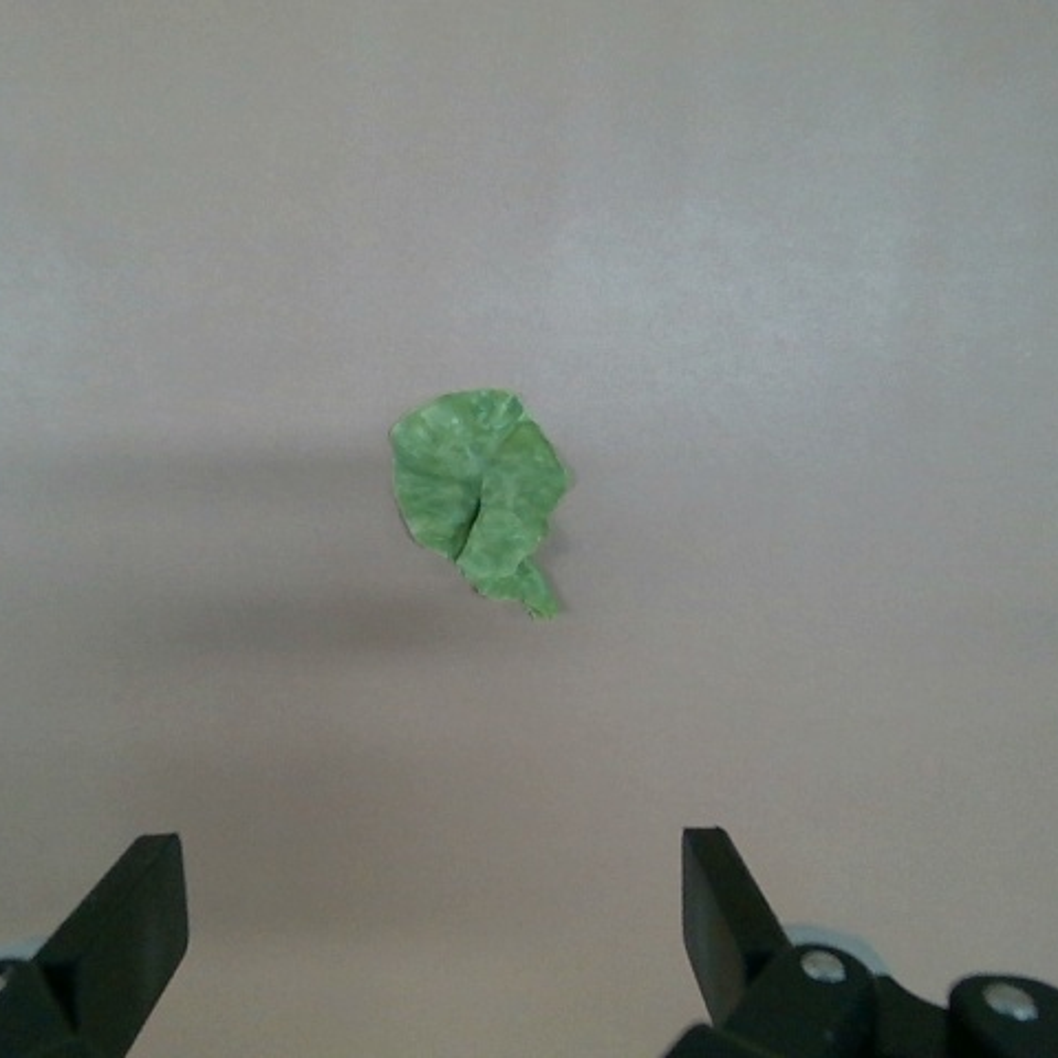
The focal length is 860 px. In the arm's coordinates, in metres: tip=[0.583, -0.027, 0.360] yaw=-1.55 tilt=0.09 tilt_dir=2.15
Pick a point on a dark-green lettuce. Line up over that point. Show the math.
Dark-green lettuce: at (481, 499)
Where the gripper would land: (511, 538)
Error right in the image ≈ -0.019 m
Error up in the image ≈ 0.022 m
Image right, in the arm's axes = (cos(yaw), sin(yaw)) = (cos(-1.55), sin(-1.55)) = (0.021, -1.000)
Image up, in the arm's axes = (-sin(yaw), cos(yaw)) = (1.000, 0.021)
Move = error right * image right + error up * image up = -0.019 * (0.021, -1.000) + 0.022 * (1.000, 0.021) = (0.022, 0.019) m
New position = tip + move = (0.583, -0.027) + (0.022, 0.019) = (0.605, -0.008) m
Distance to move = sqrt(0.022^2 + 0.019^2) = 0.029 m
Lined up to begin with (within 0.02 m)? 0.029 >= 0.02, so no
